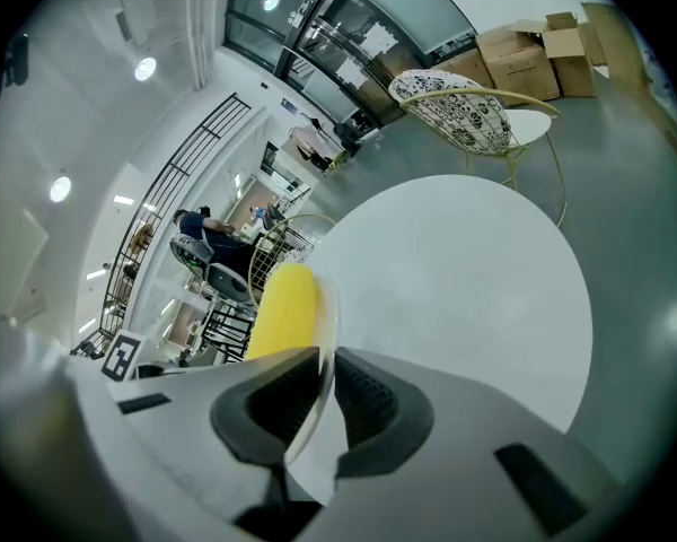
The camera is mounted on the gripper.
Of the two, pixel (385, 159) and pixel (311, 129), the one nearest the camera is pixel (385, 159).
Of the two, pixel (306, 263) and pixel (463, 361), the one nearest the camera is pixel (463, 361).
Of the two, pixel (334, 203) and pixel (480, 213), the one nearest the camera is pixel (480, 213).
